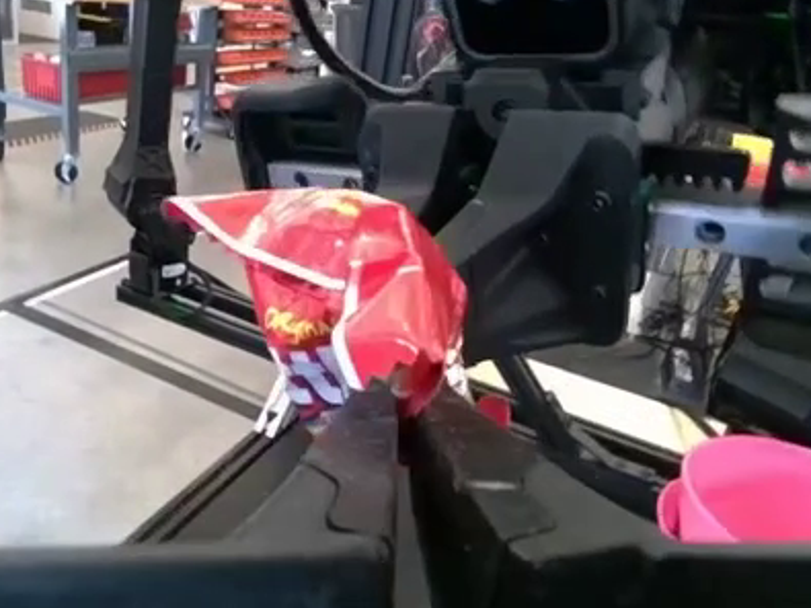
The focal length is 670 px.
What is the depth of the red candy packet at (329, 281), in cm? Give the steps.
True size ≈ 3.5 cm
Edge pixels: (261, 327), (417, 223)
Size in the image = √((417 - 261)² + (327 - 223)²) = 187 px
Distance from the camera = focal length · true size / size in the image = 670 · 3.5 / 187 = 12.5 cm
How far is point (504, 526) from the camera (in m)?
0.062
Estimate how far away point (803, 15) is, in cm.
21.9
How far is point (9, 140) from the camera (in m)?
4.226
